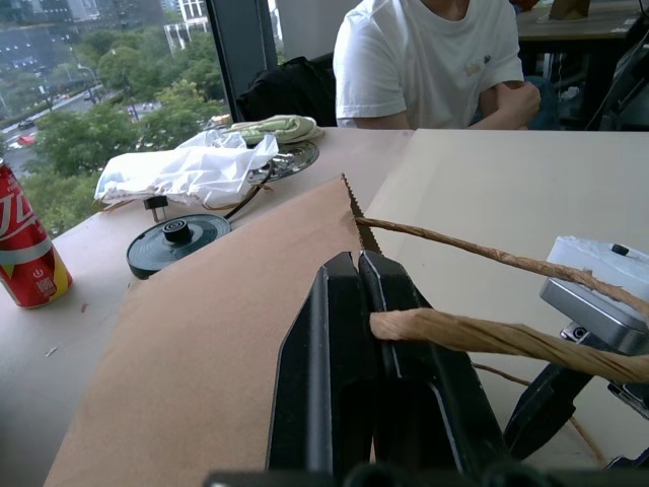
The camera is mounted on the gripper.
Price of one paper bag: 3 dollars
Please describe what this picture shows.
A black gripper holds the twisted handle of a brown paper bag on a light-coloured table, with a red can, a white plastic bag and a seated person in a white T-shirt nearby, beside a window overlooking trees and a road.

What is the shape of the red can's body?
The body of the red can is cylindrical.

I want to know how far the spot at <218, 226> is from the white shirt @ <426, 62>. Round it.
63cm

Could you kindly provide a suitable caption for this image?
A robotic gripper grasps a paper bag's handle at a table by the window.

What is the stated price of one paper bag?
The stated price of one paper bag is 3 dollars.

